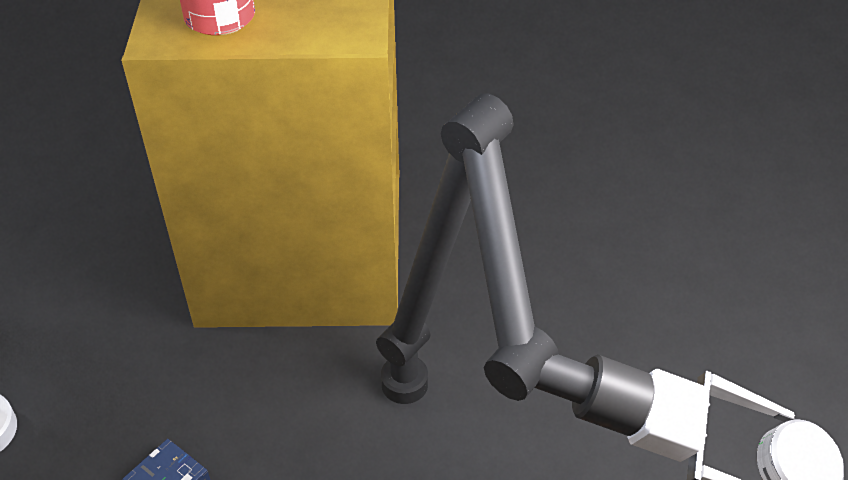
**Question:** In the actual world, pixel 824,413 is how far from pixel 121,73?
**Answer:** 1.40 m.

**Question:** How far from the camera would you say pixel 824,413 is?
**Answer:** 1.49 m.

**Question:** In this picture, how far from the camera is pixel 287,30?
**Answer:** 1.26 m.

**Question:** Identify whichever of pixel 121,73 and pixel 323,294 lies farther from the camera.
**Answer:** Pixel 121,73.

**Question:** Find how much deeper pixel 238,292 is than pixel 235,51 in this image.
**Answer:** 0.30 m.

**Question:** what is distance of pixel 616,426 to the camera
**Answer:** 1.03 m.

